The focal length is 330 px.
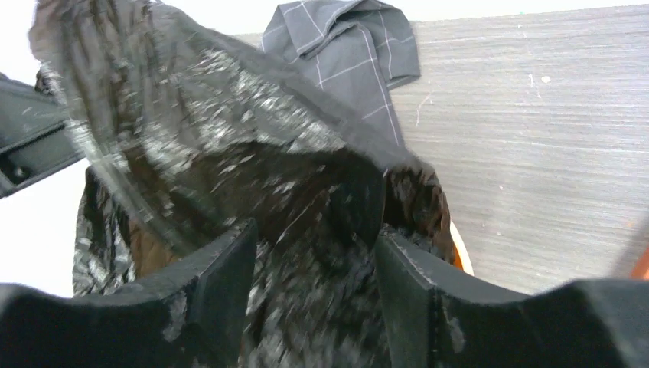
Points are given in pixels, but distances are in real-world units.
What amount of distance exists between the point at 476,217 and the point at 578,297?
1.521ft

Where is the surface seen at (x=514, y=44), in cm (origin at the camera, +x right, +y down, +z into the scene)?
(28.7, -21.2, 48.4)

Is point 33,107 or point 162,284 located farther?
point 33,107

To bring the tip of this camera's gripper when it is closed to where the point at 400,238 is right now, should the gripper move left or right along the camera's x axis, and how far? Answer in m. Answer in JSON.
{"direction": "right", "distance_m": 0.032}

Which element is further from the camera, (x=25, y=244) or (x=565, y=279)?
(x=25, y=244)

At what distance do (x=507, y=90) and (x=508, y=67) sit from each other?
36mm

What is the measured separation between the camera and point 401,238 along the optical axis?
0.389ft

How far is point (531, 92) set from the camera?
460 millimetres

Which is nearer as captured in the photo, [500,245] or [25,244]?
[500,245]

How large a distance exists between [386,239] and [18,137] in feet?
0.743

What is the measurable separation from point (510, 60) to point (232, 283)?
532 mm

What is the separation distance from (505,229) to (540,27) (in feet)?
0.978

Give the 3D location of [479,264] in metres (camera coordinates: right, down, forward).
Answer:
(0.215, 0.104, 0.445)

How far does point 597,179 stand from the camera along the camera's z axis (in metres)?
0.407

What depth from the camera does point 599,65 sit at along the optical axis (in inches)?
17.00

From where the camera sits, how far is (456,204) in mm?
474

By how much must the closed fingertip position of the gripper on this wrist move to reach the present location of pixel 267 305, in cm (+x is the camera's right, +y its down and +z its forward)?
(-2.1, 3.6, 0.2)

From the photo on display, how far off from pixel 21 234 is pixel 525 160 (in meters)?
0.865

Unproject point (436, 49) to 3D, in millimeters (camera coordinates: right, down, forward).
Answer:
(189, -225, 536)

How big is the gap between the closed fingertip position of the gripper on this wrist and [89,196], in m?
0.143

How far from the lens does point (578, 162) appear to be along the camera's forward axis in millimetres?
420

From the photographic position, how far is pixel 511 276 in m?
0.426

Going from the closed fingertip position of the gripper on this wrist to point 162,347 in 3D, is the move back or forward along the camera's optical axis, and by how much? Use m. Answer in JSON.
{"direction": "back", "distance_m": 0.087}

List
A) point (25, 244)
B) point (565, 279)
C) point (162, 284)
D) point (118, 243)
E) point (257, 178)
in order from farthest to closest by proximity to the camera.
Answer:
point (25, 244)
point (565, 279)
point (118, 243)
point (257, 178)
point (162, 284)

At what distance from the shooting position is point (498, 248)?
43.9 cm

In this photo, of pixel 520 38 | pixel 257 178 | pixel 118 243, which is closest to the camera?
pixel 257 178

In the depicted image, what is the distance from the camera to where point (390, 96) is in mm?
554
